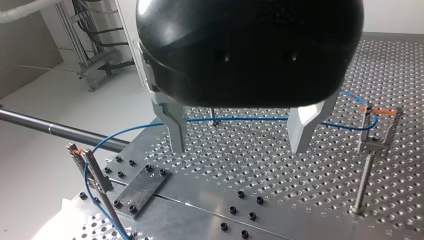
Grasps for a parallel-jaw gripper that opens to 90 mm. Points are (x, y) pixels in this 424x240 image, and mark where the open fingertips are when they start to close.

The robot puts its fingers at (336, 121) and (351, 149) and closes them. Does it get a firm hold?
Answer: No

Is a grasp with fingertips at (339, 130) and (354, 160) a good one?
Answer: No

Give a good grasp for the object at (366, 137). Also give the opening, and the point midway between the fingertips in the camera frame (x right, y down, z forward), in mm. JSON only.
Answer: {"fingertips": [[339, 125], [416, 136]], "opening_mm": 77, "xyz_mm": [177, 4, 335]}

